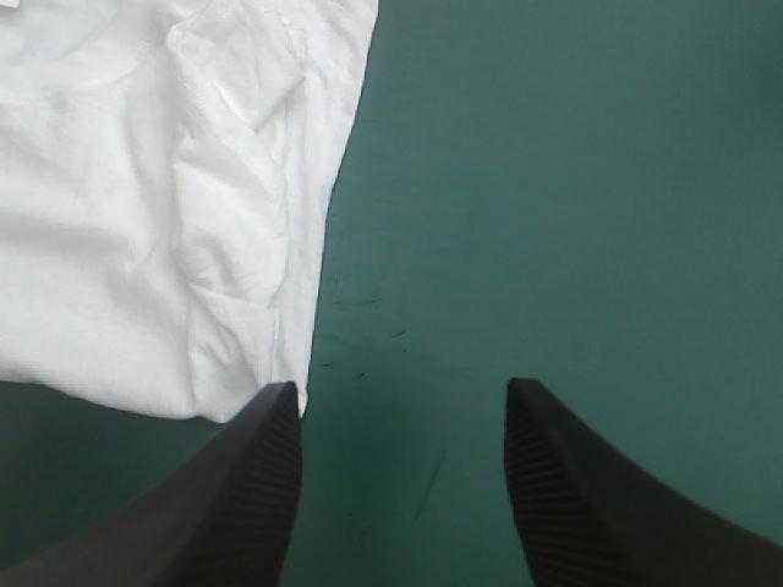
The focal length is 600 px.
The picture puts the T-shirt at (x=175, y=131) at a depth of 33.4 cm.
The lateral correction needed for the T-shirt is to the left.
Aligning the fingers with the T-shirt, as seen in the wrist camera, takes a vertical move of 2.4 cm up.
